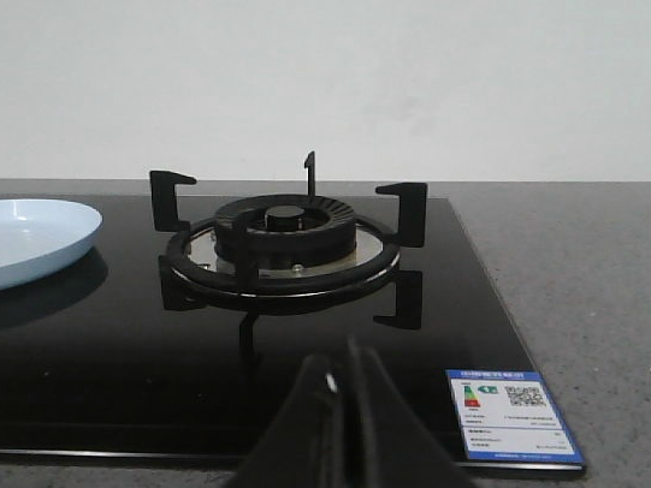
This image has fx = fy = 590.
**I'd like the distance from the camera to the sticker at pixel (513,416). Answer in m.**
0.27 meters.

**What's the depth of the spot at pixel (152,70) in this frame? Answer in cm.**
70 centimeters.

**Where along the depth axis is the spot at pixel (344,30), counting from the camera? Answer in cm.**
67 centimeters.

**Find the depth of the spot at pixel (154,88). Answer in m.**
0.70 meters.

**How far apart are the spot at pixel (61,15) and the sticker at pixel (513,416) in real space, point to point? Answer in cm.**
66 centimeters.

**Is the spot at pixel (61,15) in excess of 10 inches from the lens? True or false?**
True.

